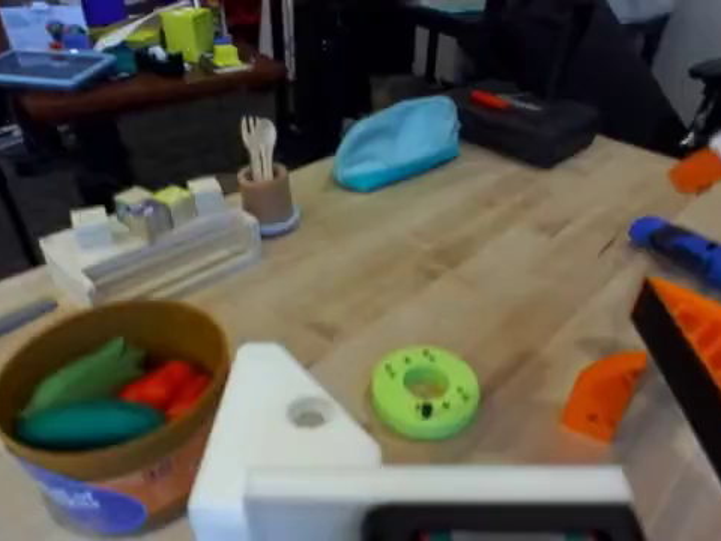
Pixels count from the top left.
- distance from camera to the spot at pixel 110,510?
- roughly 12.9 in
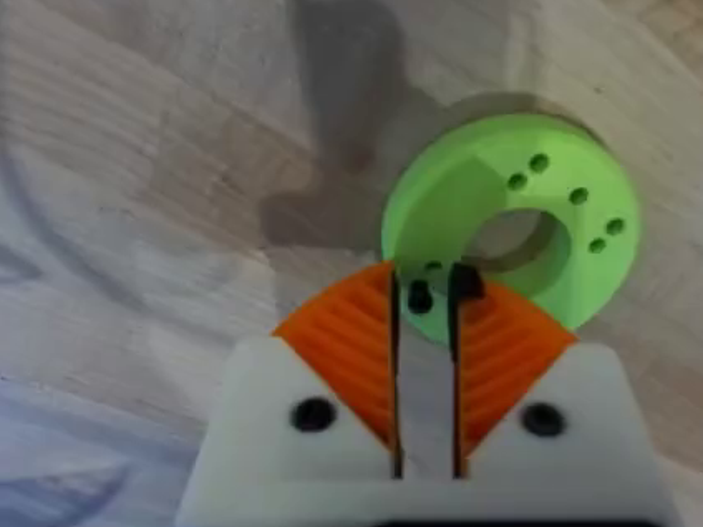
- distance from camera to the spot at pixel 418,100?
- roughly 7.4 in
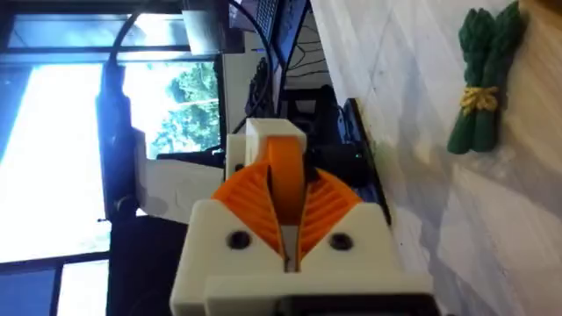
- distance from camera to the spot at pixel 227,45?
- roughly 82.2 in
